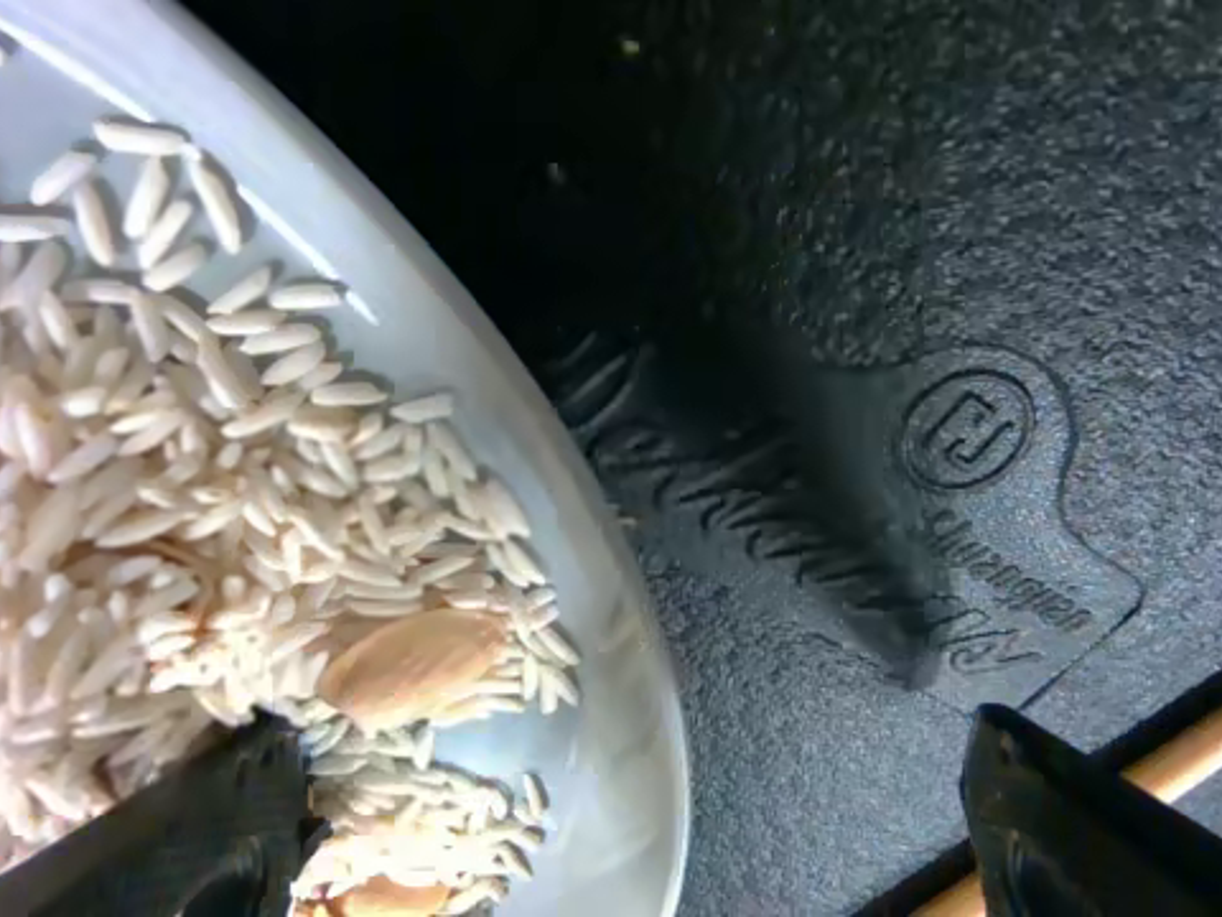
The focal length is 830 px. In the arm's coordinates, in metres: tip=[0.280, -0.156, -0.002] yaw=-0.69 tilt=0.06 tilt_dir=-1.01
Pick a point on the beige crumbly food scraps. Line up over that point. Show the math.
Beige crumbly food scraps: pixel (80, 459)
Going straight down, the gripper lands at: (632, 753)
Error right in the image ≈ -0.049 m
Error up in the image ≈ 0.040 m
Image right, in the arm's axes = (cos(yaw), sin(yaw)) = (cos(-0.69), sin(-0.69)) = (0.771, -0.637)
Image up, in the arm's axes = (-sin(yaw), cos(yaw)) = (0.637, 0.771)
Move = error right · image right + error up · image up = -0.049 · (0.771, -0.637) + 0.040 · (0.637, 0.771) = (-0.012, 0.062) m
Target = tip + move = (0.280, -0.156) + (-0.012, 0.062) = (0.268, -0.094) m
Length of the move = √((-0.012)² + 0.062²) = 0.063 m
Lined up before the move (within 0.02 m)? 0.063 ≥ 0.02, so no
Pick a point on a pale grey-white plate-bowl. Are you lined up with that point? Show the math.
Pale grey-white plate-bowl: pixel (375, 255)
Going straight down, the gripper lands at: (632, 753)
Error right in the image ≈ -0.022 m
Error up in the image ≈ 0.057 m
Image right, in the arm's axes = (cos(yaw), sin(yaw)) = (cos(-0.69), sin(-0.69)) = (0.771, -0.637)
Image up, in the arm's axes = (-sin(yaw), cos(yaw)) = (0.637, 0.771)
Move = error right · image right + error up · image up = -0.022 · (0.771, -0.637) + 0.057 · (0.637, 0.771) = (0.019, 0.058) m
Target = tip + move = (0.280, -0.156) + (0.019, 0.058) = (0.299, -0.098) m
Length of the move = √(0.019² + 0.058²) = 0.061 m
Lined up (within 0.02 m)? 0.061 ≥ 0.02, so no
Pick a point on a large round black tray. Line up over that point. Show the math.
Large round black tray: pixel (1047, 255)
Going straight down, the gripper lands at: (632, 753)
Error right in the image ≈ 0.040 m
Error up in the image ≈ 0.055 m
Image right, in the arm's axes = (cos(yaw), sin(yaw)) = (cos(-0.69), sin(-0.69)) = (0.771, -0.637)
Image up, in the arm's axes = (-sin(yaw), cos(yaw)) = (0.637, 0.771)
Move = error right · image right + error up · image up = 0.040 · (0.771, -0.637) + 0.055 · (0.637, 0.771) = (0.066, 0.017) m
Target = tip + move = (0.280, -0.156) + (0.066, 0.017) = (0.346, -0.139) m
Length of the move = √(0.066² + 0.017²) = 0.068 m
Lined up before the move (within 0.02 m)? 0.068 ≥ 0.02, so no
